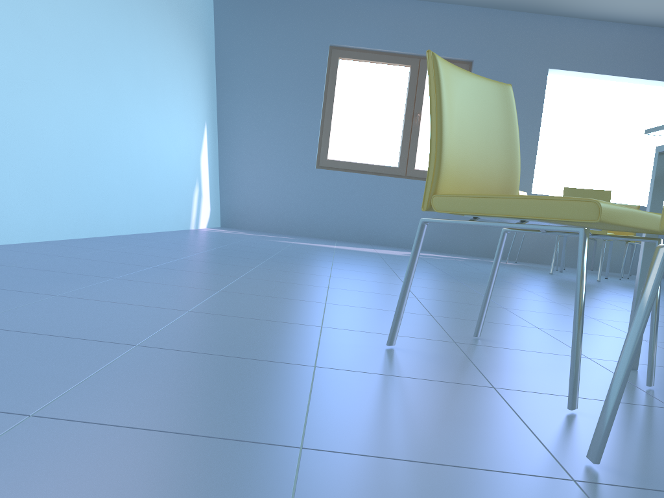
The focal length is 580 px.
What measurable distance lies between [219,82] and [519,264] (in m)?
3.48

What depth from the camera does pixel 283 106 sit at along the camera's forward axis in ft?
19.3

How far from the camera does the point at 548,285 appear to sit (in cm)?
353

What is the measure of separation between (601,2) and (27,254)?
5.34m

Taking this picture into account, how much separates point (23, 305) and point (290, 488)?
3.32 ft

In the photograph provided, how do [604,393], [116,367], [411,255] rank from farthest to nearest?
1. [411,255]
2. [604,393]
3. [116,367]

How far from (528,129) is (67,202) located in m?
4.56

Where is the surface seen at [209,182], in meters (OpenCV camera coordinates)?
(-1.17, -0.64, 5.52)

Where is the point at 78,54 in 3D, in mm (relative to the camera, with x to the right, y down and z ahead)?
(-1265, -970, 2872)

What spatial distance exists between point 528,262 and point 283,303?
15.2 ft

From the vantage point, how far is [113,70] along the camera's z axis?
325 centimetres

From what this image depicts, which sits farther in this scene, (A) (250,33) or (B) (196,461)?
(A) (250,33)

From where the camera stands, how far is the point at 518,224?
1.11 m

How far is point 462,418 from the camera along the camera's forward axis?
924 millimetres

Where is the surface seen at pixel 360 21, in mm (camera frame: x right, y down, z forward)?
(285, -2305, 5815)

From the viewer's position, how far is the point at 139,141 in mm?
3711

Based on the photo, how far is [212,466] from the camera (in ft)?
2.17

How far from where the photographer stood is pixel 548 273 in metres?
4.59

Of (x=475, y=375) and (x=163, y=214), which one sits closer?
(x=475, y=375)

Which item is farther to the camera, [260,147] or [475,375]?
[260,147]

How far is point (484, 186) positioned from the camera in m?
1.43

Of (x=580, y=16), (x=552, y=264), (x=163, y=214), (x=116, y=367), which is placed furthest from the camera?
(x=580, y=16)

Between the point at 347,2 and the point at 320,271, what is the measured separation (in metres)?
3.94
